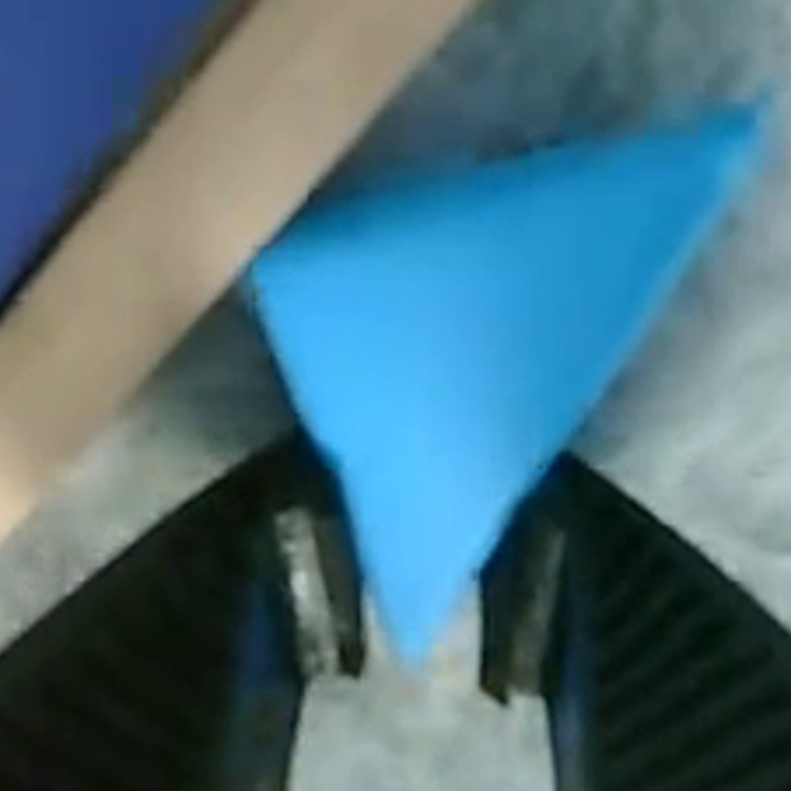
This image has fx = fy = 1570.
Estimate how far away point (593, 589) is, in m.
0.105
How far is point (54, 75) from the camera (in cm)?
9.5
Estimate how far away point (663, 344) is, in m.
0.113
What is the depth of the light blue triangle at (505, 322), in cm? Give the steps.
Real size ≈ 2.2 cm
Endpoints: (330, 202), (604, 390)
Size in the image = √((604 - 330)² + (390 - 202)²) = 332 px
Distance from the camera = focal length × real size / size in the image = 1570 × 2.2 / 332 = 10.4 cm
